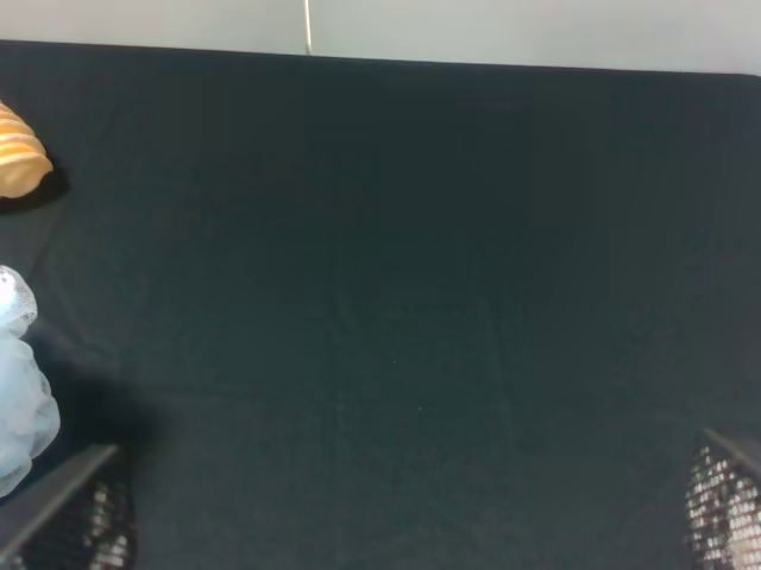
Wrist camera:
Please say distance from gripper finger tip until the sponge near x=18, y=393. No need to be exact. I'd put it at 11 inches.
